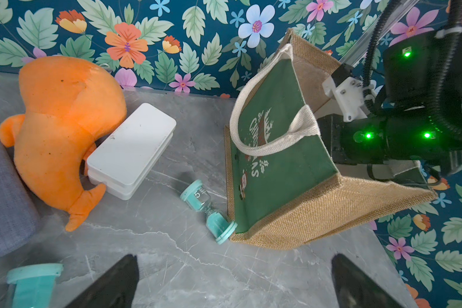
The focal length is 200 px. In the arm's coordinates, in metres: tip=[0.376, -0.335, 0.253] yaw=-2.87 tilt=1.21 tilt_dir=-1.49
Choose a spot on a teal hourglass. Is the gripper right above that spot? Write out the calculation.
Teal hourglass: pixel (208, 211)
Spot straight below the gripper: (155, 304)
Gap right in the picture ≈ 0.052 m
Gap up in the picture ≈ 0.118 m
Picture right, in the arm's axes = (cos(yaw), sin(yaw)) = (cos(-2.87), sin(-2.87)) = (-0.963, -0.268)
Picture up, in the arm's axes = (-sin(yaw), cos(yaw)) = (0.268, -0.963)
Move = gap right × picture right + gap up × picture up = 0.052 × (-0.963, -0.268) + 0.118 × (0.268, -0.963) = (-0.018, -0.128) m
New position = tip + move = (0.376, -0.335) + (-0.018, -0.128) = (0.358, -0.463) m
Length of the move = √((-0.018)² + (-0.128)²) = 0.129 m
Lined up (within 0.02 m)? 0.129 ≥ 0.02, so no
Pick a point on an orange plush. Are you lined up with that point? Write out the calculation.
Orange plush: pixel (63, 121)
Spot straight below the gripper: (155, 304)
Gap right in the picture ≈ -0.170 m
Gap up in the picture ≈ 0.168 m
Picture right, in the arm's axes = (cos(yaw), sin(yaw)) = (cos(-2.87), sin(-2.87)) = (-0.963, -0.268)
Picture up, in the arm's axes = (-sin(yaw), cos(yaw)) = (0.268, -0.963)
Move = gap right × picture right + gap up × picture up = -0.170 × (-0.963, -0.268) + 0.168 × (0.268, -0.963) = (0.209, -0.116) m
New position = tip + move = (0.376, -0.335) + (0.209, -0.116) = (0.585, -0.451) m
Length of the move = √(0.209² + (-0.116)²) = 0.239 m
Lined up (within 0.02 m)? 0.239 ≥ 0.02, so no
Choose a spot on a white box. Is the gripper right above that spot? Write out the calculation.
White box: pixel (131, 148)
Spot straight below the gripper: (155, 304)
Gap right in the picture ≈ -0.087 m
Gap up in the picture ≈ 0.168 m
Picture right, in the arm's axes = (cos(yaw), sin(yaw)) = (cos(-2.87), sin(-2.87)) = (-0.963, -0.268)
Picture up, in the arm's axes = (-sin(yaw), cos(yaw)) = (0.268, -0.963)
Move = gap right × picture right + gap up × picture up = -0.087 × (-0.963, -0.268) + 0.168 × (0.268, -0.963) = (0.129, -0.138) m
New position = tip + move = (0.376, -0.335) + (0.129, -0.138) = (0.505, -0.473) m
Length of the move = √(0.129² + (-0.138)²) = 0.189 m
Lined up (within 0.02 m)? 0.189 ≥ 0.02, so no
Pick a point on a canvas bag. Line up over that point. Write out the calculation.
Canvas bag: pixel (317, 207)
Spot straight below the gripper: (155, 304)
Gap right in the picture ≈ 0.151 m
Gap up in the picture ≈ 0.088 m
Picture right, in the arm's axes = (cos(yaw), sin(yaw)) = (cos(-2.87), sin(-2.87)) = (-0.963, -0.268)
Picture up, in the arm's axes = (-sin(yaw), cos(yaw)) = (0.268, -0.963)
Move = gap right × picture right + gap up × picture up = 0.151 × (-0.963, -0.268) + 0.088 × (0.268, -0.963) = (-0.122, -0.125) m
New position = tip + move = (0.376, -0.335) + (-0.122, -0.125) = (0.254, -0.460) m
Length of the move = √((-0.122)² + (-0.125)²) = 0.175 m
Lined up before moving (within 0.02 m)? 0.175 ≥ 0.02, so no
